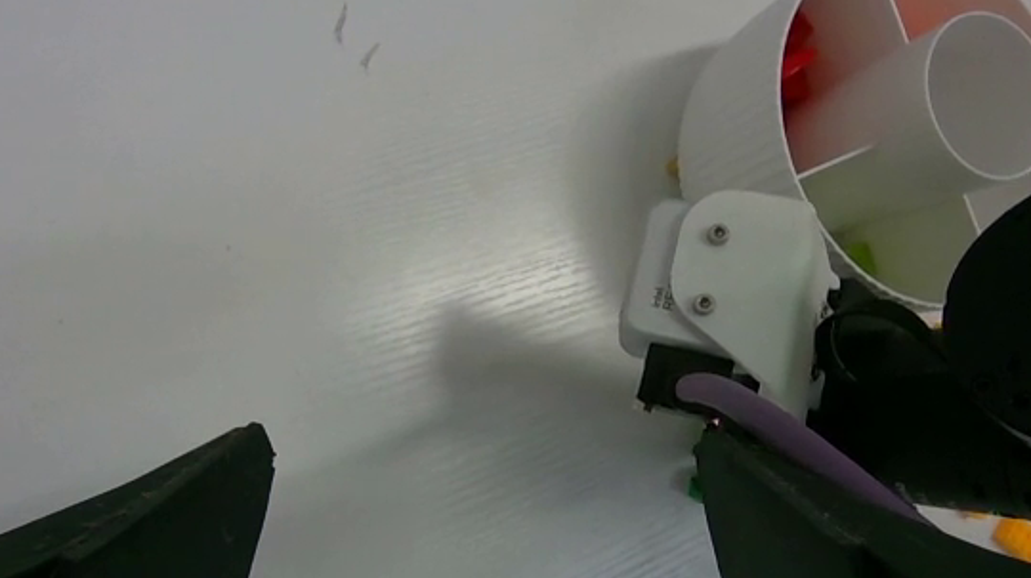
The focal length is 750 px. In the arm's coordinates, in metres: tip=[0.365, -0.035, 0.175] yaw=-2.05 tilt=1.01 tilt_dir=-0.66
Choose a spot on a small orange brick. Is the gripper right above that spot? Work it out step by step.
Small orange brick: pixel (1018, 540)
Going straight down, the gripper lands at: (386, 442)
Offset right in the picture ≈ 0.342 m
Offset up in the picture ≈ -0.058 m
Picture right, in the arm's axes = (cos(yaw), sin(yaw)) = (cos(-2.05), sin(-2.05)) = (-0.461, -0.887)
Picture up, in the arm's axes = (-sin(yaw), cos(yaw)) = (0.887, -0.461)
Move = offset right × picture right + offset up × picture up = 0.342 × (-0.461, -0.887) + (-0.058) × (0.887, -0.461) = (-0.209, -0.277) m
Goal = tip + move = (0.365, -0.035) + (-0.209, -0.277) = (0.156, -0.312) m
Distance to move = √((-0.209)² + (-0.277)²) = 0.347 m
Lined up (within 0.02 m)? 0.347 ≥ 0.02, so no
